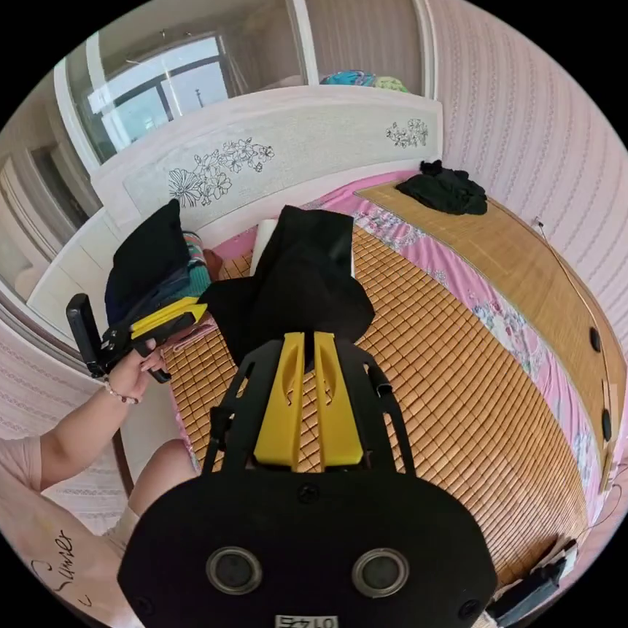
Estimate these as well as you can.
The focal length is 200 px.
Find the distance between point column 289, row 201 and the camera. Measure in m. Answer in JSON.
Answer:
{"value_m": 0.790}
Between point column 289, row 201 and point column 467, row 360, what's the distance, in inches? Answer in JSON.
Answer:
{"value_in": 32.9}
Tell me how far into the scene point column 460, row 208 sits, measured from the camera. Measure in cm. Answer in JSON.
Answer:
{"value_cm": 75.3}
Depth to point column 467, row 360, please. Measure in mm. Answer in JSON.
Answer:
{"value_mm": 403}
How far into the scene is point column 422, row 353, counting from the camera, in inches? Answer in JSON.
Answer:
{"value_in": 16.8}
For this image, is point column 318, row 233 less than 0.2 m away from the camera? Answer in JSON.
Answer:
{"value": false}
